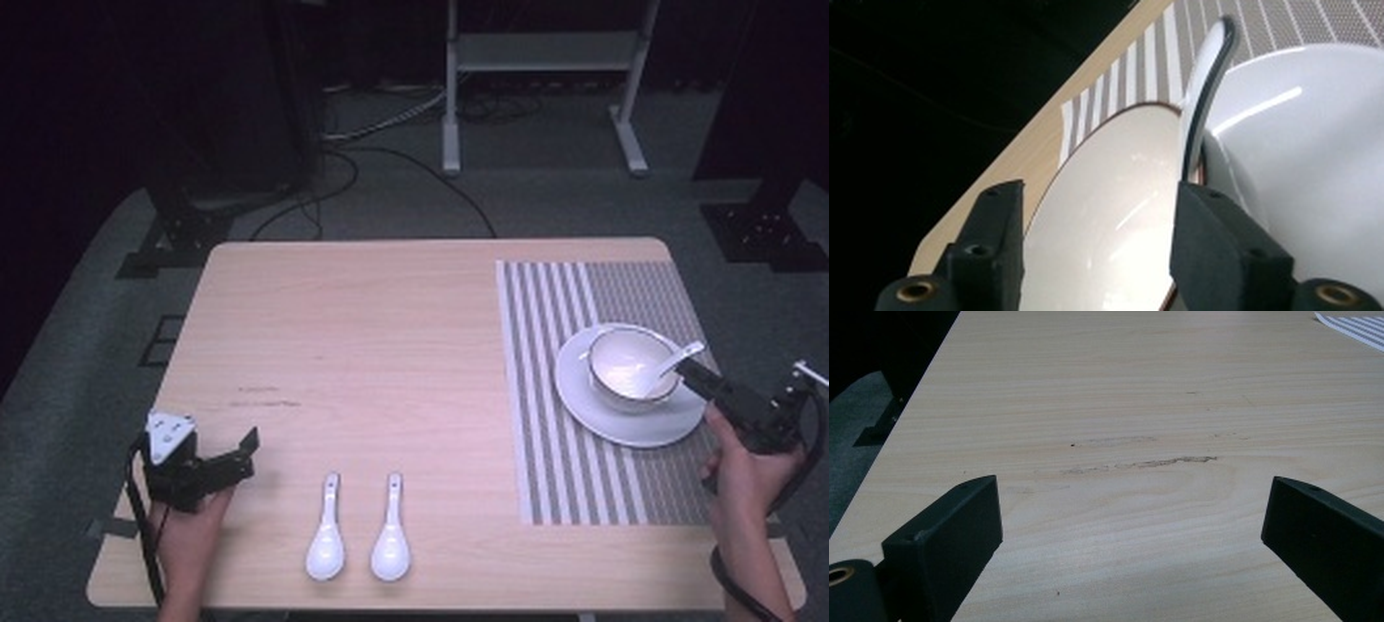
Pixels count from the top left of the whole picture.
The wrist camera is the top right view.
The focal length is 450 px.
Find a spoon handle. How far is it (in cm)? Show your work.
Location: (1207, 81)
Endpoints: (1179, 160), (1228, 15)
Apparent size = sqrt((1228 - 1179)^2 + (160 - 15)^2) = 153 px
Real size: about 4.0 cm
Depth = focal length * real size / apparent size = 450 * 4.0 / 153 = 11.8 cm
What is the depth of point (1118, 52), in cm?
41.5
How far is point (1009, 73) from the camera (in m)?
1.573
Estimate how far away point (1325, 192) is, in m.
0.167
